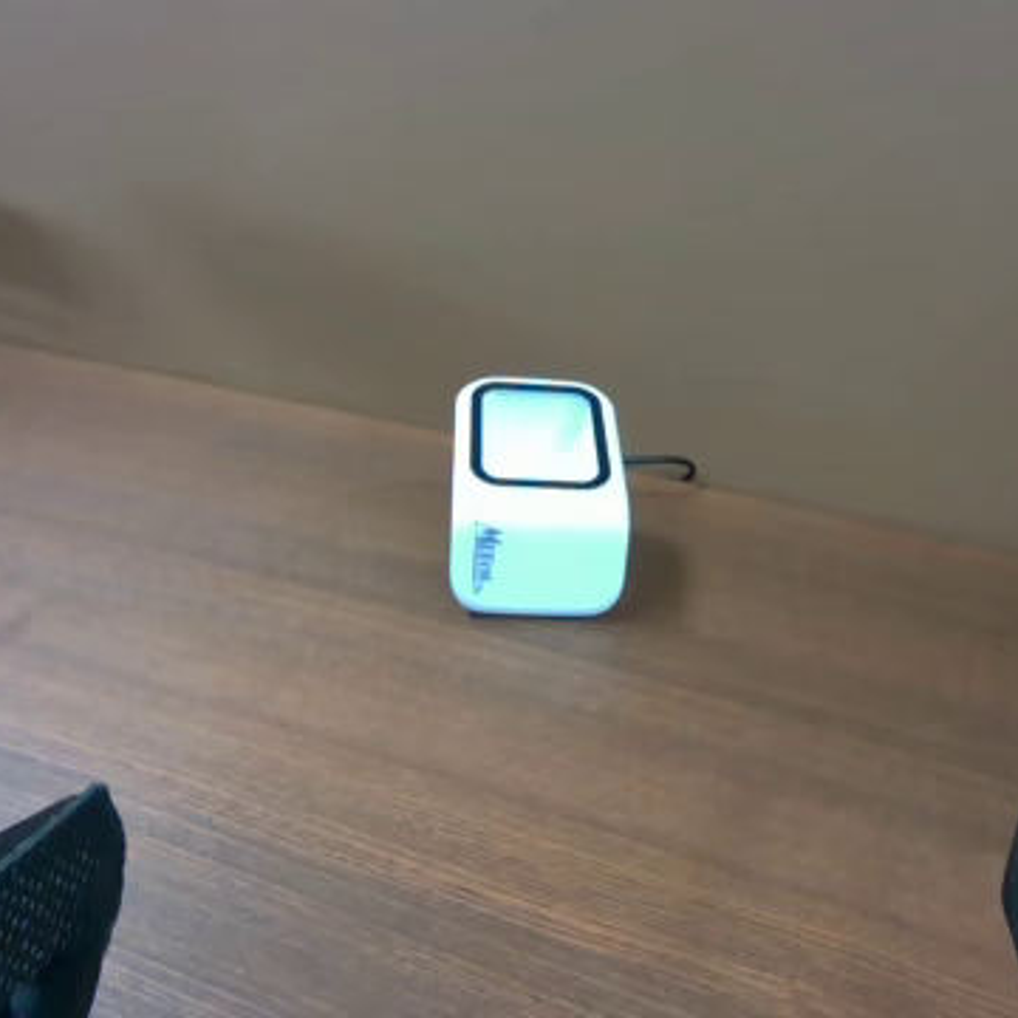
Query: I'm about to grab the white barcode scanner @ (538, 533). How wide is it? Answer in inches. Leave out the unit.
Result: 3.4
Query: i need the depth for the white barcode scanner @ (538, 533)
Answer in inches. Leave out the unit.
Result: 17.8
